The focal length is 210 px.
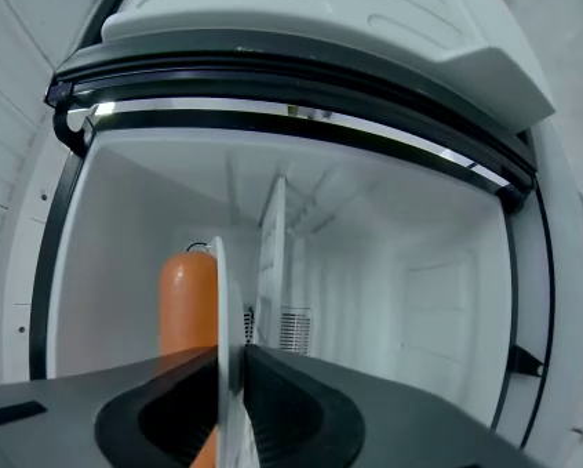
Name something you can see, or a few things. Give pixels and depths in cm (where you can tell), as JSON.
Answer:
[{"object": "plate", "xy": [221, 348]}, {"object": "sausage", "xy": [185, 301], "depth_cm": 11.4}]

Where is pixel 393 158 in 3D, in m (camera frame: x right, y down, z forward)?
(0.084, -0.060, 0.164)

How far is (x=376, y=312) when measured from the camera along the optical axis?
0.353 m

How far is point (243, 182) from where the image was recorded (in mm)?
188

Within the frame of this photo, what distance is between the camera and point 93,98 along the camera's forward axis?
0.274ft

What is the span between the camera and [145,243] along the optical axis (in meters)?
0.201

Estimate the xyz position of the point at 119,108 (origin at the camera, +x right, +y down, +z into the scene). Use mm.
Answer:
(-132, -108, 117)

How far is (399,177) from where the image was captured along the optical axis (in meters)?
0.176

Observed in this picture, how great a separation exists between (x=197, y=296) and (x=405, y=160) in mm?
189

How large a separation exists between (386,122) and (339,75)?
0.153 feet

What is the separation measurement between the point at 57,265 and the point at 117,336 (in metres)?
0.103

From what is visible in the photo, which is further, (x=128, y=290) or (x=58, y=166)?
(x=58, y=166)

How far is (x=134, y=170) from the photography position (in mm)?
144

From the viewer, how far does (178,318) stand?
111 millimetres

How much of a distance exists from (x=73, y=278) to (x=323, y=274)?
32.7 cm

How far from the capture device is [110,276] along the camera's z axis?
0.138 meters

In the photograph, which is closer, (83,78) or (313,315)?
(83,78)

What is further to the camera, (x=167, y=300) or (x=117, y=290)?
(x=117, y=290)
